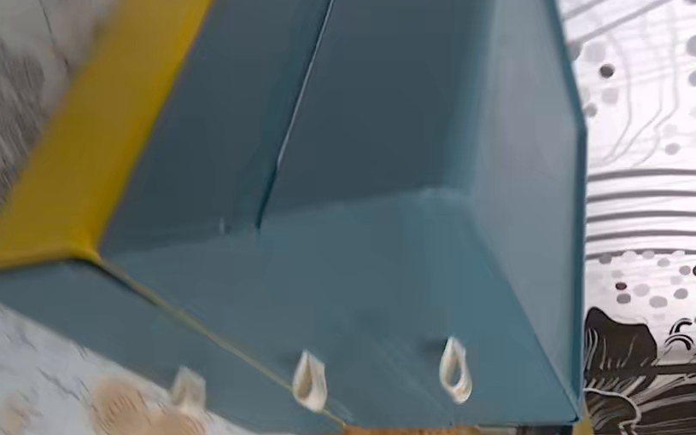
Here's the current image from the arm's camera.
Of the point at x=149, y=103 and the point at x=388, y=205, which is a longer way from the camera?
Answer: Of the point at x=149, y=103 and the point at x=388, y=205, the one sitting further away is the point at x=149, y=103.
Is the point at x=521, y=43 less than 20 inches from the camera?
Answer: yes
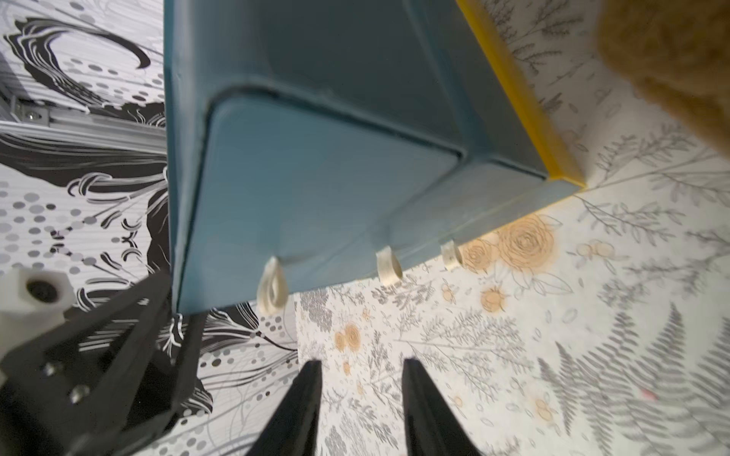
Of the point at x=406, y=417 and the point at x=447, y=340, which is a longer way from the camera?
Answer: Of the point at x=406, y=417 and the point at x=447, y=340, the one sitting further away is the point at x=447, y=340.
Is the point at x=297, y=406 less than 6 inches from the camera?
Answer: yes
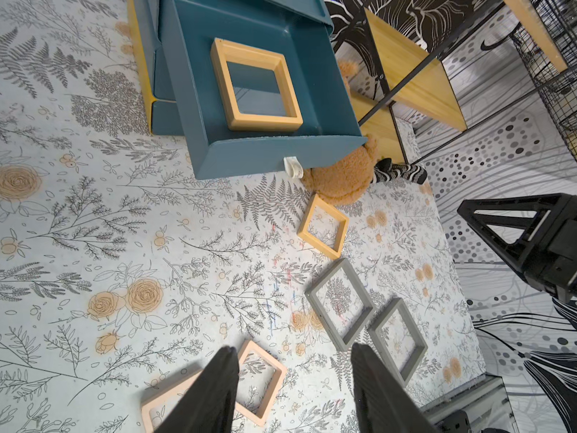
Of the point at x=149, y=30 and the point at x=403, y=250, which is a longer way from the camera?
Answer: Of the point at x=149, y=30 and the point at x=403, y=250, the one sitting further away is the point at x=403, y=250.
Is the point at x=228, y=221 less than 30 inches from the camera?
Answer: yes
